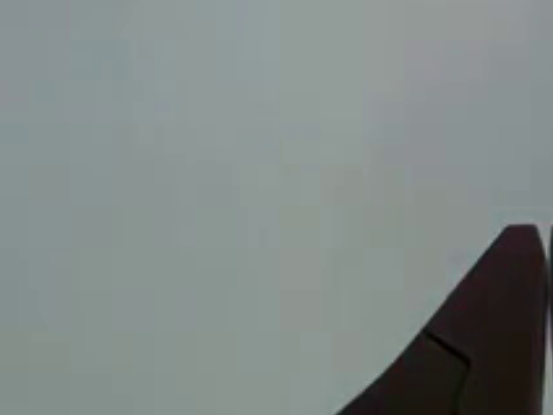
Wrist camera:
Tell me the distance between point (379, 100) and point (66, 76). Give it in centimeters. 11.7 cm
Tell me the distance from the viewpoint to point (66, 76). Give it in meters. 0.339 m
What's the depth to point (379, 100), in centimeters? 33.8 cm
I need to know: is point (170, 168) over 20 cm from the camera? Yes
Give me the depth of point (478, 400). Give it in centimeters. 6.3 cm
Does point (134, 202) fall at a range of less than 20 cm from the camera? No
